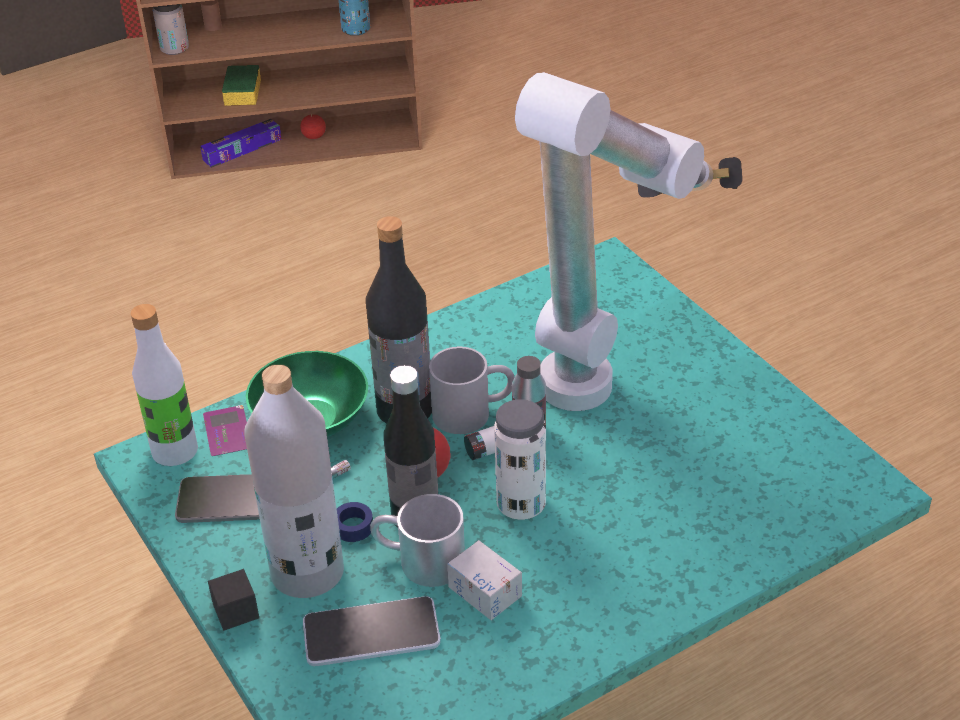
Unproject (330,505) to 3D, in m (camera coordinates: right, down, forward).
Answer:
(-0.169, 0.164, 1.677)

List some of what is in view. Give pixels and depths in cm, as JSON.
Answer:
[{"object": "box", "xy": [484, 580], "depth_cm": 169.6}, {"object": "card", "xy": [226, 430], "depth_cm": 195.7}]

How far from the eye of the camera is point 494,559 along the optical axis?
1719 mm

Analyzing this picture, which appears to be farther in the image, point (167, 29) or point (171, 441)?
point (167, 29)

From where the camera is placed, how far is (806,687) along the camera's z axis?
2361 millimetres

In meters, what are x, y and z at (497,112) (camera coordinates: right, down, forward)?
(0.043, -0.613, 3.686)

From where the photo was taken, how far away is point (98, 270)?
3.242 meters

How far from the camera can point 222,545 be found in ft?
5.923

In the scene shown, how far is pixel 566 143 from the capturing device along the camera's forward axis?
165.9cm

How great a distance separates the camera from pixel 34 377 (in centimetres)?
298.0

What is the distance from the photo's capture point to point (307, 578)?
1718mm

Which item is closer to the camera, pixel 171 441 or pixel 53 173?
pixel 171 441

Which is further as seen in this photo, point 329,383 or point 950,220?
point 950,220

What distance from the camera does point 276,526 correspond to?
166.5 cm

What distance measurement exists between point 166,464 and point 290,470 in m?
0.367

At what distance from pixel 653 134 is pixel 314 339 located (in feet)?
4.499

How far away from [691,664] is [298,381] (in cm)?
84.7

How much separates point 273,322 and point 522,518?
1390 millimetres
